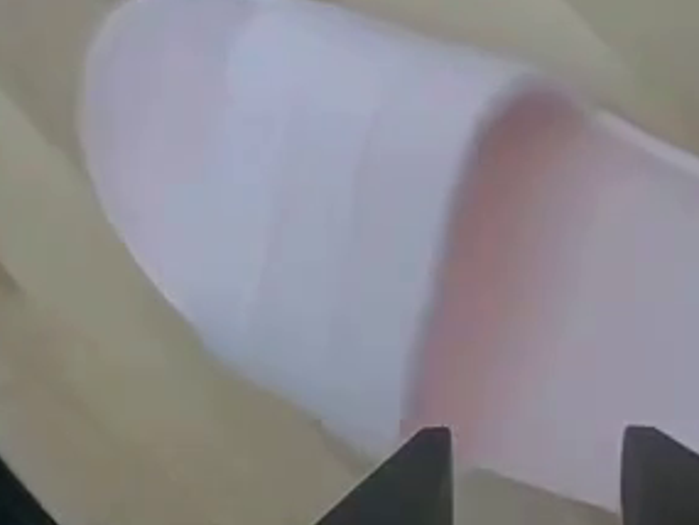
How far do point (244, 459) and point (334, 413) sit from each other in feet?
0.31

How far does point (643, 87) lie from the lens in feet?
0.63

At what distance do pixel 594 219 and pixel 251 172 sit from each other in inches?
3.33

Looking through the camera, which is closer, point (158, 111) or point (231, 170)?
point (231, 170)

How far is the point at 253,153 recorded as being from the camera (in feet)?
0.61

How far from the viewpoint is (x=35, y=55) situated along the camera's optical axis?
0.912ft

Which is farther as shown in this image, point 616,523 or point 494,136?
point 616,523

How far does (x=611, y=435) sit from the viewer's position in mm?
191

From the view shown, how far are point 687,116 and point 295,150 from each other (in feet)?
0.31

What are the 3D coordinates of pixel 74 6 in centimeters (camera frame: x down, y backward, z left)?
(-7.9, -26.9, 8.4)

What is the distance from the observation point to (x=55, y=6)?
27.2cm

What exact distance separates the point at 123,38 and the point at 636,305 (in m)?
0.15

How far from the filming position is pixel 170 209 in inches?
8.70

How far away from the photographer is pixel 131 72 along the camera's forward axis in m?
0.23

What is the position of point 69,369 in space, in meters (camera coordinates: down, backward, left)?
(0.037, -0.287, 0.094)

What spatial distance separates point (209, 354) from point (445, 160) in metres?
0.13

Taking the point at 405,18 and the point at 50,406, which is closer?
the point at 405,18

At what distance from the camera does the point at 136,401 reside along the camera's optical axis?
276 millimetres

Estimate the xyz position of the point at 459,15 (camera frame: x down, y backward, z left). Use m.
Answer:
(-0.065, -0.212, -0.030)

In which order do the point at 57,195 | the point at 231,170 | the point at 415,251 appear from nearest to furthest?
the point at 415,251
the point at 231,170
the point at 57,195

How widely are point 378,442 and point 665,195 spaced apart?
0.09 meters

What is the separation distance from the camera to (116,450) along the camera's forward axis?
28.2cm

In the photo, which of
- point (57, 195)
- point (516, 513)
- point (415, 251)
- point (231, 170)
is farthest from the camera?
point (57, 195)
